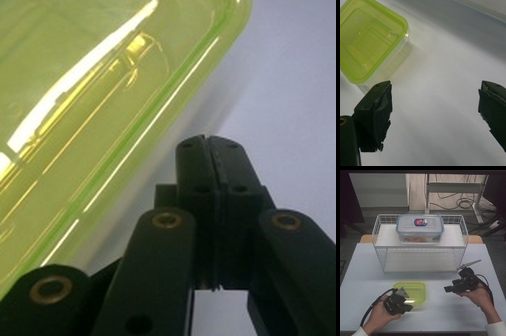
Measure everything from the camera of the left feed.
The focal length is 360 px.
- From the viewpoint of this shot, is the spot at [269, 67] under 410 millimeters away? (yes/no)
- yes
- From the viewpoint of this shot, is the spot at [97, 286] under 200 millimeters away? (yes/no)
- yes
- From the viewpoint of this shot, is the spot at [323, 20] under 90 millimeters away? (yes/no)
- no
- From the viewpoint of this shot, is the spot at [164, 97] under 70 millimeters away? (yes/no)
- no
